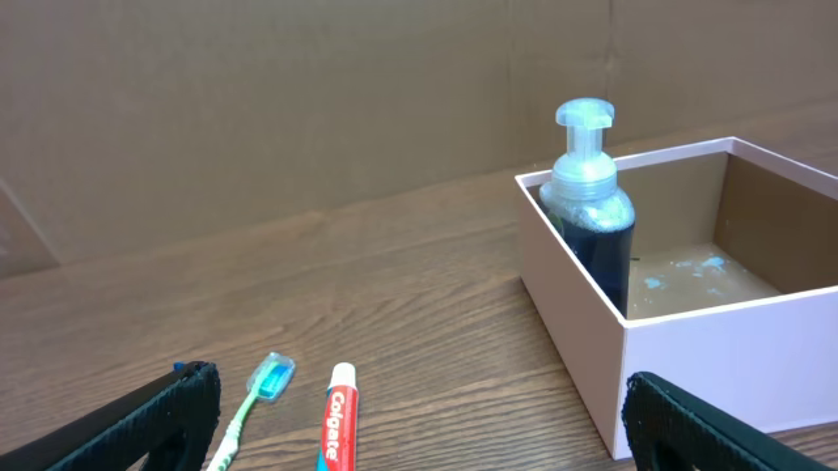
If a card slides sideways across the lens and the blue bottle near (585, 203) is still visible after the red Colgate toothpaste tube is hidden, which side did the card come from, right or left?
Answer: left
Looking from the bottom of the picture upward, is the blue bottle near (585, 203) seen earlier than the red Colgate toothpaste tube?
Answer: no
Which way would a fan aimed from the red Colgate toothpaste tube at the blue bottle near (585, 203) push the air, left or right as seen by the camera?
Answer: right
